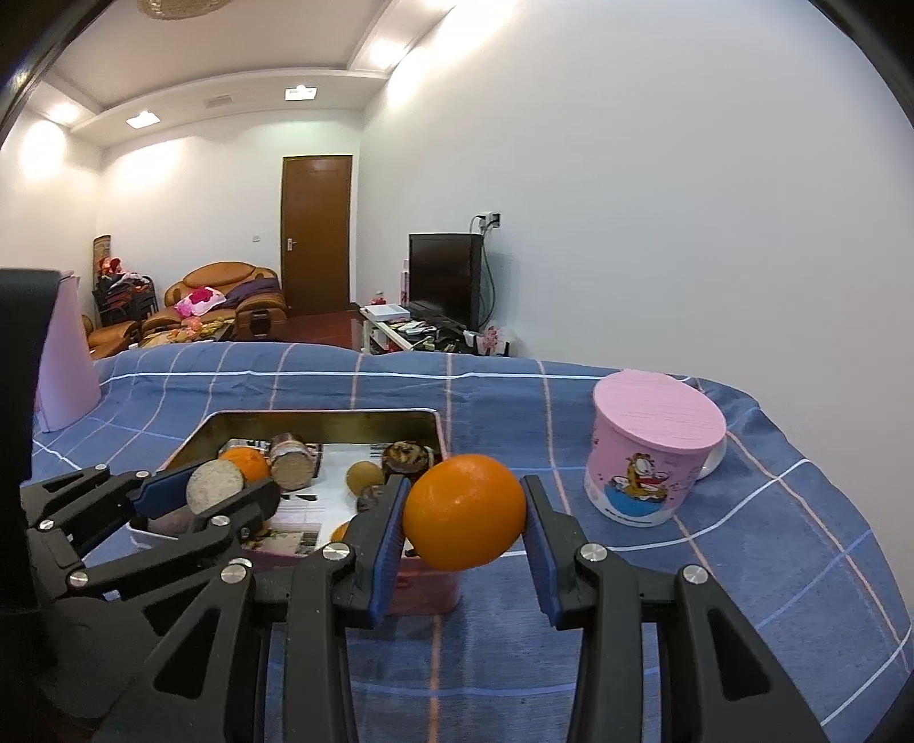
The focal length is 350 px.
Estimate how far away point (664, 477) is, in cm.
19.3
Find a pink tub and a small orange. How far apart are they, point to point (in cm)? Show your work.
Pink tub: pixel (658, 429), depth ≈ 19.5 cm
Small orange: pixel (464, 512), depth ≈ 9.4 cm
Offset in the image plane ≈ 12.3 cm
Depth offset = 19.5 - 9.4 = 10.1 cm
Distance = √(offset in the image plane² + depth offset²) = √(12.3² + 10.1²) = 15.9 cm
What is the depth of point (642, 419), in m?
0.203
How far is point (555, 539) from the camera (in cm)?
8.3
